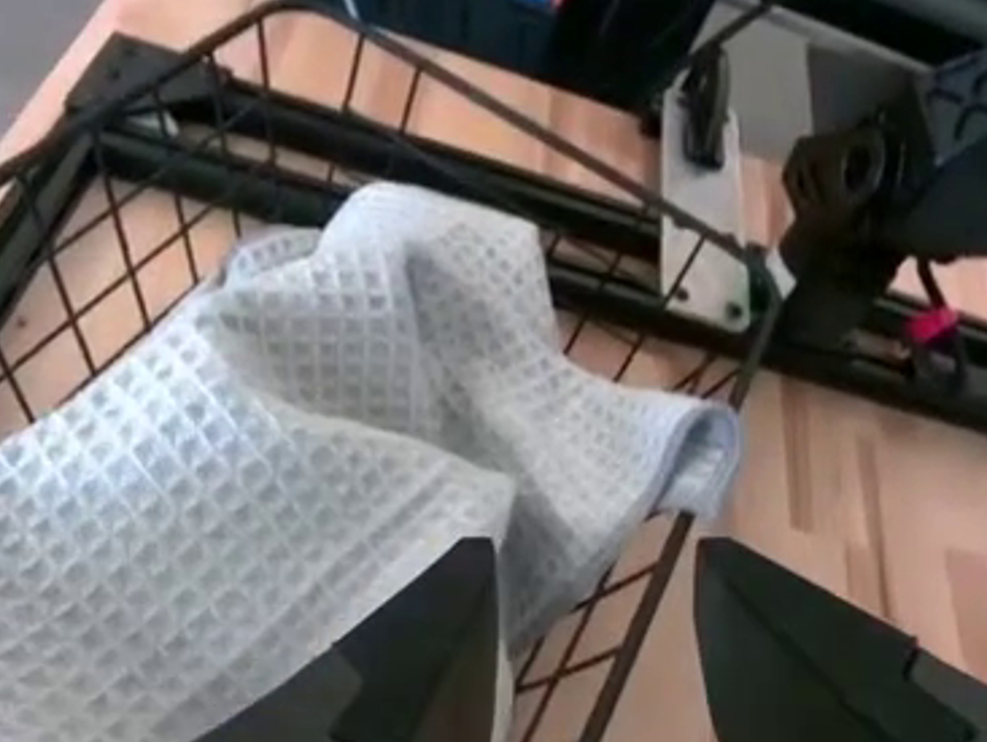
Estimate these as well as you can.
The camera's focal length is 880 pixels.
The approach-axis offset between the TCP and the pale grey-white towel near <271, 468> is 4.0 inches.
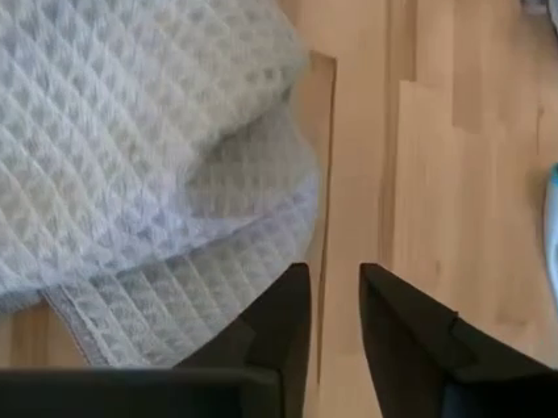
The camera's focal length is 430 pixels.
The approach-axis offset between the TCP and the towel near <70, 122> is 0.9 inches.
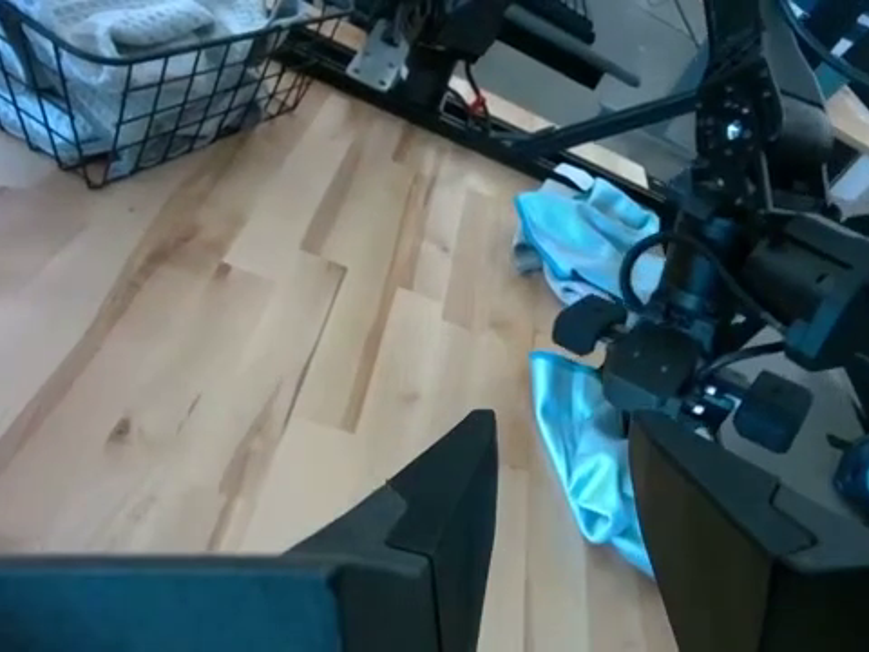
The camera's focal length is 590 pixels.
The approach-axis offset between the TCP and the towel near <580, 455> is 10.9 inches.
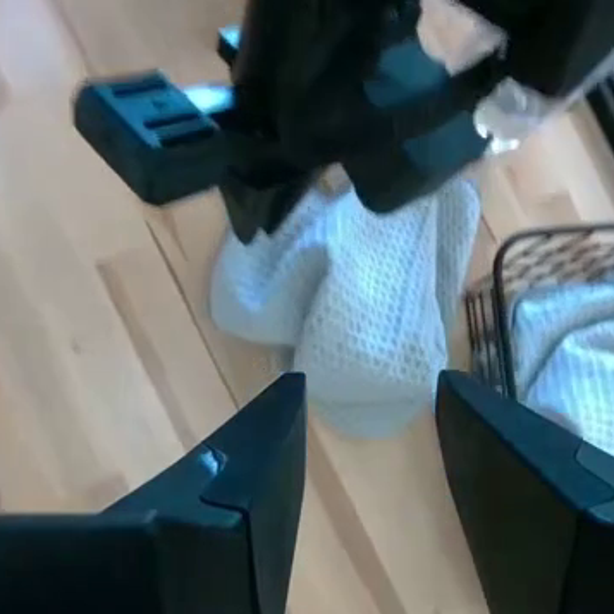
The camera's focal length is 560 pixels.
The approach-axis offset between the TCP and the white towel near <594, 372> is 9.1 inches.
